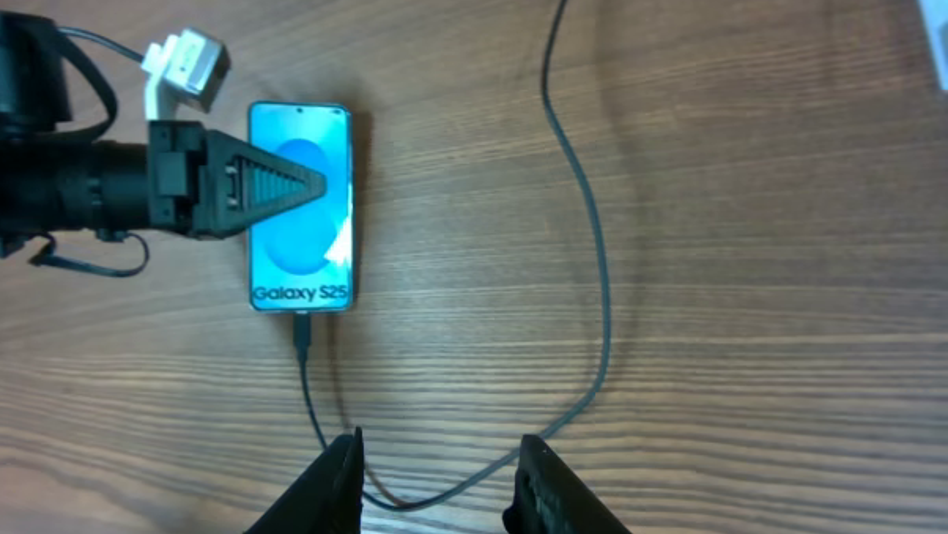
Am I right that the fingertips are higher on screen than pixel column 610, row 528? Yes.
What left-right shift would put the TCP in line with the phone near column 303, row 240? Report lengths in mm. Left by 97 mm.
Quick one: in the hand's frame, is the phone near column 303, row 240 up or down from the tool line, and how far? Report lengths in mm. Down by 57 mm.
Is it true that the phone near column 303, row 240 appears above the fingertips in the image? Yes.
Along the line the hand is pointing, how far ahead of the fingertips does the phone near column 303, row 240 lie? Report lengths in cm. 26.2 cm.
